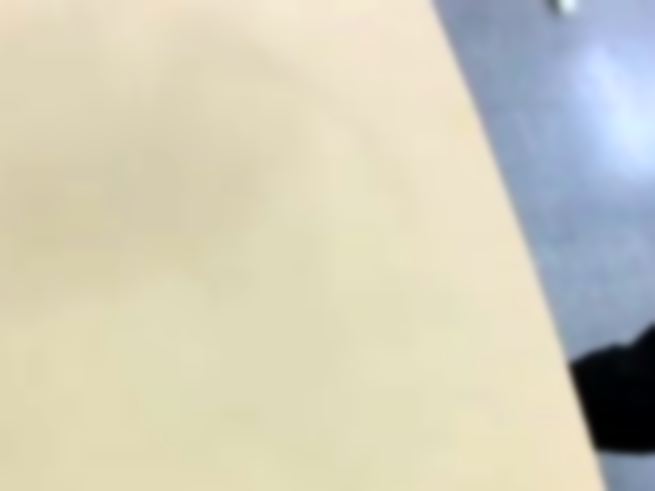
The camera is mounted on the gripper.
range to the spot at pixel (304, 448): 70.7 cm
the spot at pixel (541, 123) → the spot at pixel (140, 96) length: 166.2 cm
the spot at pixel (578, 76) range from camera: 242.5 cm
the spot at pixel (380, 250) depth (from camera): 81.8 cm
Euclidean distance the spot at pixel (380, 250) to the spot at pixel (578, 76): 180.7 cm
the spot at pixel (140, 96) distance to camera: 80.1 cm
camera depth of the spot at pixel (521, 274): 86.8 cm
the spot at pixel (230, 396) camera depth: 70.4 cm
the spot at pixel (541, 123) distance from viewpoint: 228.0 cm
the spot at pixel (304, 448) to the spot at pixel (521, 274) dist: 30.0 cm
